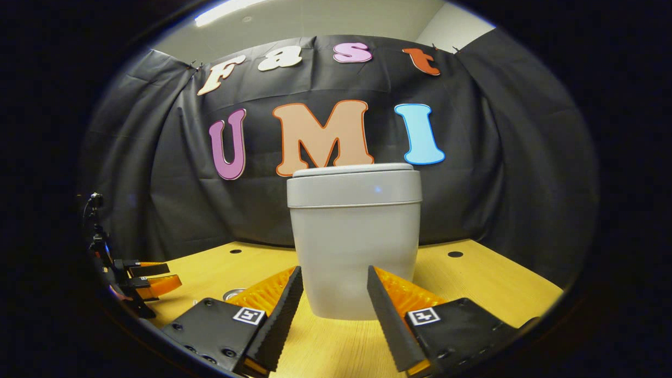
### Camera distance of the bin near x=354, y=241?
22.1 cm

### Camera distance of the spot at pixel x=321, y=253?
23.0 cm

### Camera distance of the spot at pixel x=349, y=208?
21.8 cm

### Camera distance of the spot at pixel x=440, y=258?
46.7 cm

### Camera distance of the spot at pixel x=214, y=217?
70.3 cm

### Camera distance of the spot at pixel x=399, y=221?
21.3 cm

